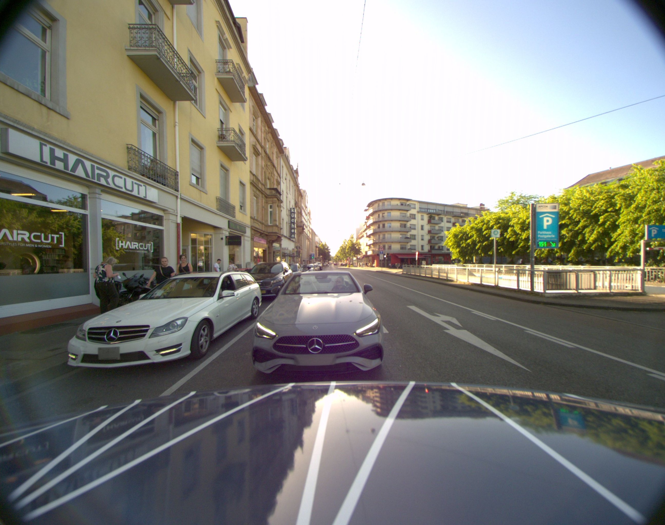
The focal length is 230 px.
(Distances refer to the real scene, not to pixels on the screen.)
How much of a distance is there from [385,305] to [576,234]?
2063 cm

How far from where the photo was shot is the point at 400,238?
59896 millimetres

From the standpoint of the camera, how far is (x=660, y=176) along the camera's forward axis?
13.1 m

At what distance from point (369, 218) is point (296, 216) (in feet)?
116

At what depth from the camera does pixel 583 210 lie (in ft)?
59.3

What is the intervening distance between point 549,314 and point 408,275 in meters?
18.6

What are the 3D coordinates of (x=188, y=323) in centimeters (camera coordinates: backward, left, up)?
(-380, 237, -96)

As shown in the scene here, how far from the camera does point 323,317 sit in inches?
130

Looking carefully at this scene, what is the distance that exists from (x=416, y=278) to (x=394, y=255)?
4068 centimetres

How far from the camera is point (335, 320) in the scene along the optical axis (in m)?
3.23

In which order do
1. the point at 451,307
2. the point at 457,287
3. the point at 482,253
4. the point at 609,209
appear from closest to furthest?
the point at 451,307 < the point at 457,287 < the point at 609,209 < the point at 482,253

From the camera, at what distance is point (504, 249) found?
2650cm

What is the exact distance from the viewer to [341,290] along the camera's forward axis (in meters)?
5.26

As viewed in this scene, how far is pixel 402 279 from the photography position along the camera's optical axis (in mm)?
22173

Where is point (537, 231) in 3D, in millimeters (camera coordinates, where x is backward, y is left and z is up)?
(-10229, -8925, 1492)

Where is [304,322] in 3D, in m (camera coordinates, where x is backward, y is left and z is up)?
(-3.21, 0.40, -0.78)

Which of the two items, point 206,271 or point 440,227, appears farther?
point 440,227

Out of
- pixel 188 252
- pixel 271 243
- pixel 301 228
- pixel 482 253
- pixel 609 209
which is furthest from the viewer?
pixel 301 228

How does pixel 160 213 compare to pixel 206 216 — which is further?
pixel 206 216

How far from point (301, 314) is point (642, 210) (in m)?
21.8

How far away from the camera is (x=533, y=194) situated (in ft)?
134

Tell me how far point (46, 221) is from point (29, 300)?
7.18 metres
